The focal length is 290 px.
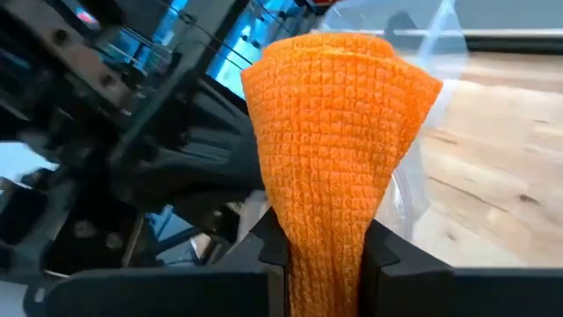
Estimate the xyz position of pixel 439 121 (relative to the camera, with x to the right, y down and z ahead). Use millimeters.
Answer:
(241, -62, 445)

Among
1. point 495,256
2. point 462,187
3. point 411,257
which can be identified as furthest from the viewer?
point 462,187

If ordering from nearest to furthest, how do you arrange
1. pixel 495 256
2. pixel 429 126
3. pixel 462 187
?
pixel 495 256 < pixel 462 187 < pixel 429 126

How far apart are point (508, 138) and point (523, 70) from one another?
104 mm

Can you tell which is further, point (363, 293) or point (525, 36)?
point (525, 36)

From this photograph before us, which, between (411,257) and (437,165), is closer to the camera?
(411,257)

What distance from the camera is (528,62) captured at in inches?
15.38

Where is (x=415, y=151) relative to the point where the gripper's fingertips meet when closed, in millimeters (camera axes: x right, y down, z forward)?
(197, -33, 346)

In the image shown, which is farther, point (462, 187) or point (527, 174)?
point (462, 187)

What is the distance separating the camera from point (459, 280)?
1.40 inches

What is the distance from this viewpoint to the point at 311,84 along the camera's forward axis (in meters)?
0.074

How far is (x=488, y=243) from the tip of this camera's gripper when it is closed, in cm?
35.3

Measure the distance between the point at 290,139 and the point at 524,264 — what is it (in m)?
0.389

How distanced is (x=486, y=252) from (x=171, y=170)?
388mm

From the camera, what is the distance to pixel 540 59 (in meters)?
0.382

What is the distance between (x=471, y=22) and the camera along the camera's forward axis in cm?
45.8

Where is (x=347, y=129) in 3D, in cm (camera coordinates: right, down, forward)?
(1.6, -0.8, 7.4)

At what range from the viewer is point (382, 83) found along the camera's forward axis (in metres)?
0.074

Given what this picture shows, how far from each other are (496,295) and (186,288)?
0.127 feet

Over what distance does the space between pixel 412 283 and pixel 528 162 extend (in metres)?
0.417

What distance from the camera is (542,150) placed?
34.8cm

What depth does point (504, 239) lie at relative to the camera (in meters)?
0.343

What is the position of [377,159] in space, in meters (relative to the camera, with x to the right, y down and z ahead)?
(0.025, 0.000, 0.076)

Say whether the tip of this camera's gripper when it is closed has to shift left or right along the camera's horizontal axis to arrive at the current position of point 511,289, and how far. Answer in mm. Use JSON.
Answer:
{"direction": "right", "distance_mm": 17}

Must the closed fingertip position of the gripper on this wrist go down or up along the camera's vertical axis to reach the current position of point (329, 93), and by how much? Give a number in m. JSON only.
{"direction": "up", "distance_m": 0.036}

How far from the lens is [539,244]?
321mm

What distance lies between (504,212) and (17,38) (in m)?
0.456
